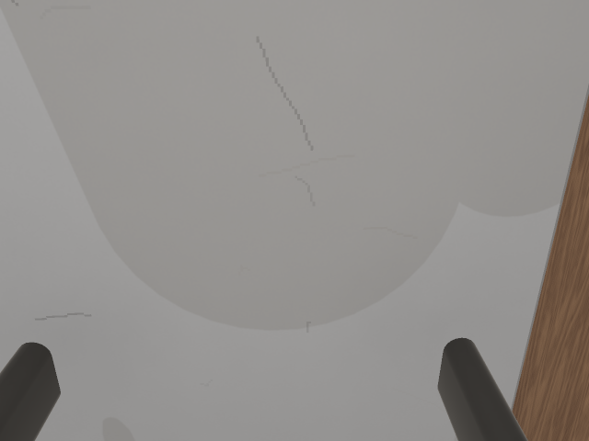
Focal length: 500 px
Q: Quick one: point (544, 344) or point (382, 103), which is farther out from the camera?
A. point (544, 344)
B. point (382, 103)
A: A
Q: Quick one: point (224, 233) or point (4, 7), which is farther out from the camera?
A. point (224, 233)
B. point (4, 7)
A: A
Q: How far apart are point (224, 233) and point (538, 67) in real space, point to point?
A. 9.5 centimetres
B. 4.4 centimetres
A: A
